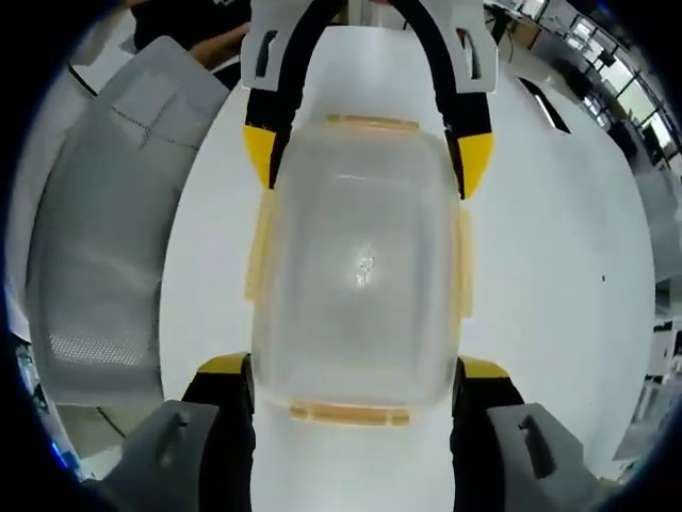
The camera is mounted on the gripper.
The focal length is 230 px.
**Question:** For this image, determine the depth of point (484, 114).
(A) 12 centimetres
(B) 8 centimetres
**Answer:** (B) 8 centimetres

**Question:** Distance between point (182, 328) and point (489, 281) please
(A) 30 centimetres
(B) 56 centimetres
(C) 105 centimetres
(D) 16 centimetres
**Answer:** (A) 30 centimetres

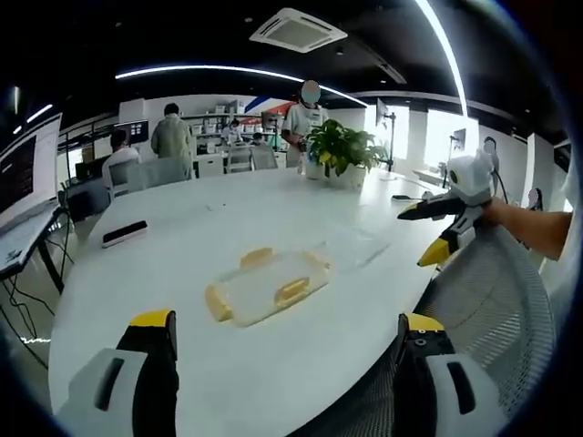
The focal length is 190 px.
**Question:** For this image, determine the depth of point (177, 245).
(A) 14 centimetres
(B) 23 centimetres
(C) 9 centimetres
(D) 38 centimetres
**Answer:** (D) 38 centimetres

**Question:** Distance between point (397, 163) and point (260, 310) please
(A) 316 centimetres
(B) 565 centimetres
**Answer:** (B) 565 centimetres

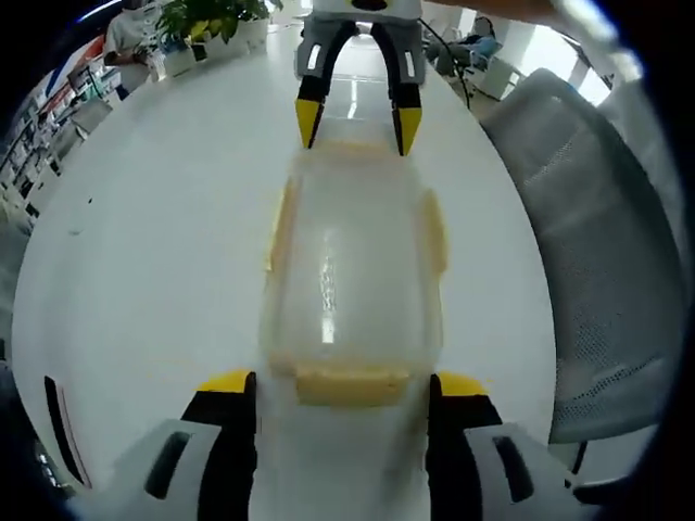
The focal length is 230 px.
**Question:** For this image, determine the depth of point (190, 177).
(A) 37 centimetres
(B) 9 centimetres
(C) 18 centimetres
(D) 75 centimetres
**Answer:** (C) 18 centimetres

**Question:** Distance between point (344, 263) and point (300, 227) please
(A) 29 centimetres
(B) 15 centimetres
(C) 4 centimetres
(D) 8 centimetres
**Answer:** (C) 4 centimetres

